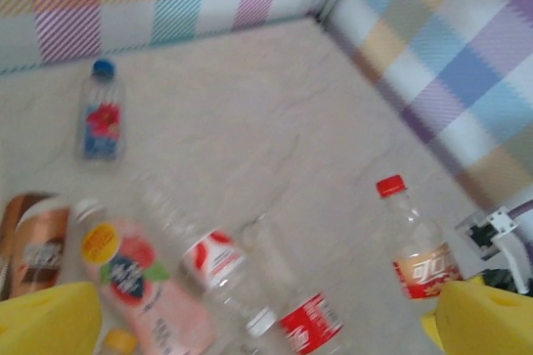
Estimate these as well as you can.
To shift the view from the pink bottle at column 171, row 326 toward the red cap at column 391, row 185, should the camera pan left or right?
(A) right (B) left
Answer: A
Taking error as where the robot ended minus where it should be, in image x increasing rightward: if it should be at the pink bottle at column 171, row 326 but ended at the red cap at column 391, row 185, is the error positive or negative?
(A) negative (B) positive
Answer: B
